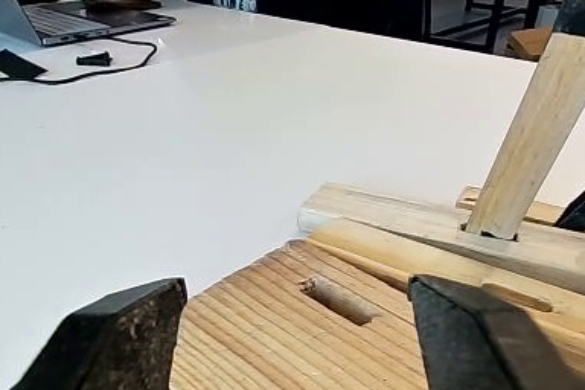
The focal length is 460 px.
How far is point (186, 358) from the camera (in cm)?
19.1
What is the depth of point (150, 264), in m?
0.286
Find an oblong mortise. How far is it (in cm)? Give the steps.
Position in the image: (325, 291)
Endpoints: (306, 280), (371, 320)
Apparent size = √((371 - 306)² + (320 - 280)²) = 76 px
Actual size ≈ 3.8 cm
Depth = focal length × actual size / apparent size = 460 × 3.8 / 76 = 23.0 cm
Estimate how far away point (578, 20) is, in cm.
20.2
